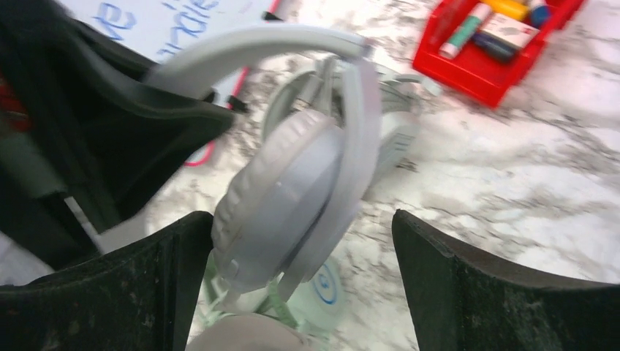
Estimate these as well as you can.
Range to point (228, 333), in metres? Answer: 0.16
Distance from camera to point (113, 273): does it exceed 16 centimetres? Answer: no
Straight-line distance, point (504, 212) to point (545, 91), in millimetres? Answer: 158
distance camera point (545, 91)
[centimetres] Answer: 38
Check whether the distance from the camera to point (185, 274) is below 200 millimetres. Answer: yes
